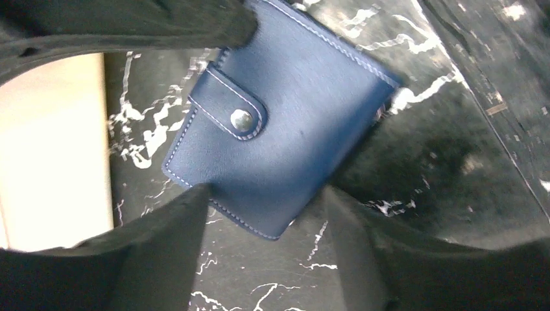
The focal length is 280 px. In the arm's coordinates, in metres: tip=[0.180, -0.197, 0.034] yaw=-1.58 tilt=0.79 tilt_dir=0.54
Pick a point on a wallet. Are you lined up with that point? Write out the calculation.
Wallet: pixel (289, 95)
Going straight down, the gripper lands at: (265, 191)
Error right in the picture ≈ 0.016 m
Error up in the picture ≈ 0.050 m
Picture right, in the arm's axes = (cos(yaw), sin(yaw)) = (cos(-1.58), sin(-1.58)) = (-0.009, -1.000)
Picture up, in the arm's axes = (-sin(yaw), cos(yaw)) = (1.000, -0.009)
Move = error right × picture right + error up × picture up = 0.016 × (-0.009, -1.000) + 0.050 × (1.000, -0.009) = (0.050, -0.016) m
Goal = tip + move = (0.180, -0.197) + (0.050, -0.016) = (0.230, -0.213) m
Length of the move = √(0.050² + (-0.016)²) = 0.052 m
Lined up (within 0.02 m)? 0.052 ≥ 0.02, so no
